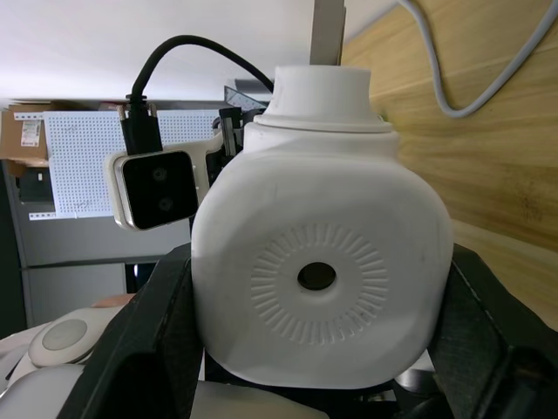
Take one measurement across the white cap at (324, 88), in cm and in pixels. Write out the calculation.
Real size: about 1.3 cm
Endpoints: (322, 130), (326, 65)
Apparent size = sqrt((326 - 322)^2 + (130 - 65)^2) = 65 px
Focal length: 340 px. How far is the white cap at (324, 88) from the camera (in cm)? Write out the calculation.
Depth = focal length * real size / apparent size = 340 * 1.3 / 65 = 6.8 cm
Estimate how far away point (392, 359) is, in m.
0.081
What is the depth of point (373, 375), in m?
0.082
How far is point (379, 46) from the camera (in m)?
0.452
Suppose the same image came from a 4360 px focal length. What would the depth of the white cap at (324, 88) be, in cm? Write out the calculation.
Depth = focal length * real size / apparent size = 4360 * 1.3 / 65 = 87.2 cm
